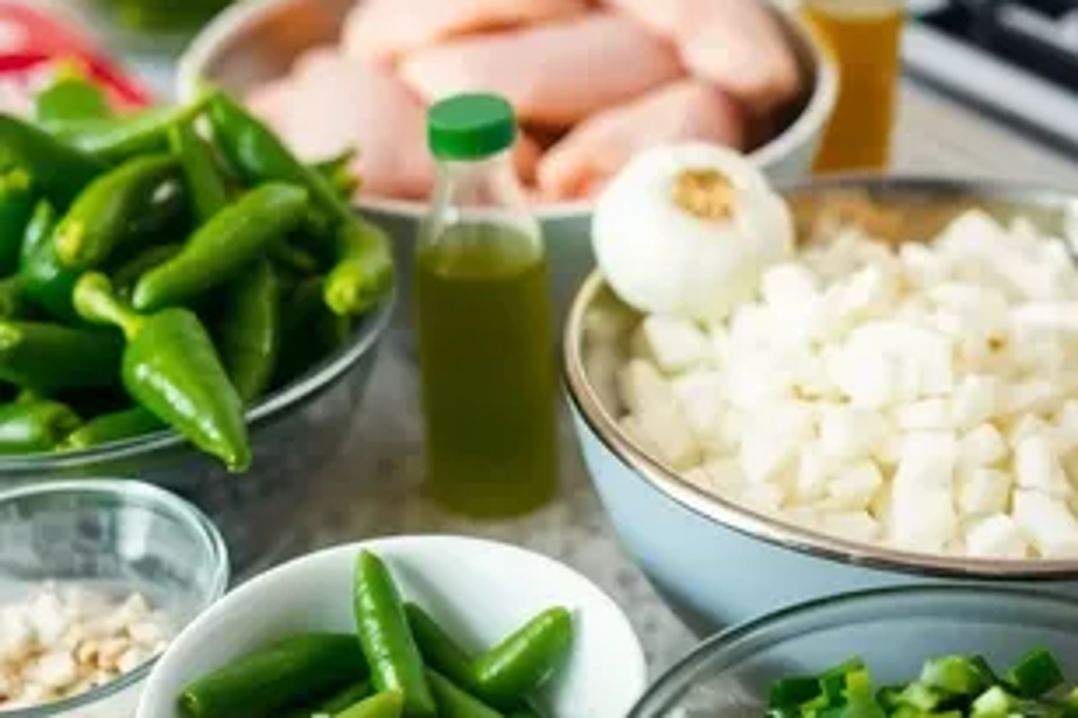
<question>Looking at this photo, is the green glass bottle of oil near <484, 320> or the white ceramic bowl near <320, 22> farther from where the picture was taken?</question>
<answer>the white ceramic bowl</answer>
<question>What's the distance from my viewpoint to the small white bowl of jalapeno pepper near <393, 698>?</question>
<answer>770 millimetres</answer>
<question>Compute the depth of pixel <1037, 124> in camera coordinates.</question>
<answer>1099 millimetres</answer>
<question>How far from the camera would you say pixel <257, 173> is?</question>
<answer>927 millimetres</answer>
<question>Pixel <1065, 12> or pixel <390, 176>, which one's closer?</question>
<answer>pixel <390, 176></answer>
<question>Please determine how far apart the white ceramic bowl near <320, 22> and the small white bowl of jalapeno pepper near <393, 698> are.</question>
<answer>393 millimetres</answer>
